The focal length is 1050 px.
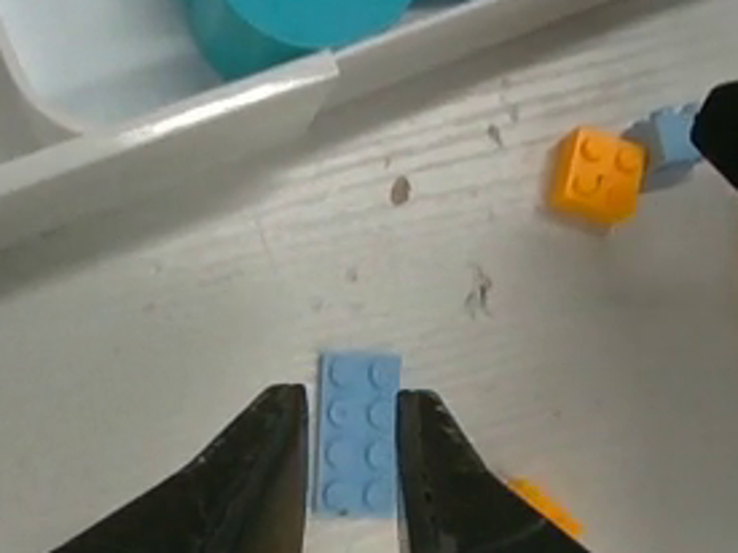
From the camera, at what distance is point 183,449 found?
0.200 meters

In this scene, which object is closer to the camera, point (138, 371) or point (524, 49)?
point (138, 371)

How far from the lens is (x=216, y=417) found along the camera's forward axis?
0.662ft

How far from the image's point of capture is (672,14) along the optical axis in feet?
0.765

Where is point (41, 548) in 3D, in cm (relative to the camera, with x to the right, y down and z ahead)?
(-6.0, 5.0, 19.2)

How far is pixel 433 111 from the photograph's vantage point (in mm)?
218

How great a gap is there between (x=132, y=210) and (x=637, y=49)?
0.374 ft

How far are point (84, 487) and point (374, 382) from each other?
0.190 feet

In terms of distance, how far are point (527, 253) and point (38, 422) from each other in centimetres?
10.2

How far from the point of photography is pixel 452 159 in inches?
8.58

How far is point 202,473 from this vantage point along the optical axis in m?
0.109

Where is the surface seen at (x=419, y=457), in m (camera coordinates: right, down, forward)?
(0.006, 0.020, 0.113)

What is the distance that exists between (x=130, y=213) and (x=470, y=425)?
0.079 meters

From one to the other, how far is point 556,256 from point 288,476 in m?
0.110

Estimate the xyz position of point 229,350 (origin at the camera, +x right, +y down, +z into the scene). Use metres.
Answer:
(-0.027, 0.014, 0.204)

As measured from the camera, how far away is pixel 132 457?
0.198m

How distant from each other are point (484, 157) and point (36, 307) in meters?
0.094

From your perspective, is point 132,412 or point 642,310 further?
point 642,310

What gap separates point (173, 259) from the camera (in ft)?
0.668

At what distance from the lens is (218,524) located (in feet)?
0.310
